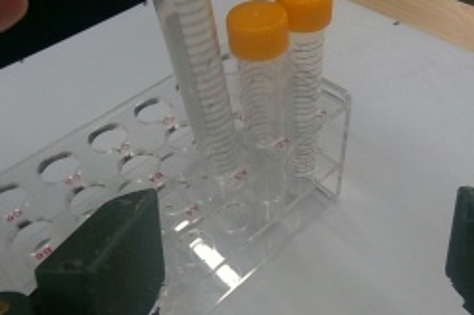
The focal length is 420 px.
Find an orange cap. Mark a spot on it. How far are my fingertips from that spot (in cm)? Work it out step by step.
Where the fingertips would meet: at (308, 243), depth ≈ 11.2 cm
Orange cap: at (258, 18), depth ≈ 13.6 cm
Forward = object depth − fingertip depth = 13.6 − 11.2 = 2.4 cm
Right of the fingertips ≈ -1.5 cm
Down from the fingertips ≈ -7.2 cm
Total distance = √(forward² + right² + down²) = √(2.4² + (-1.5)² + (-7.2)²) = 7.7 cm
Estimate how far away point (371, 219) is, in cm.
23.4
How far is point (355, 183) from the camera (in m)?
0.250
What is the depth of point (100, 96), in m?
0.310
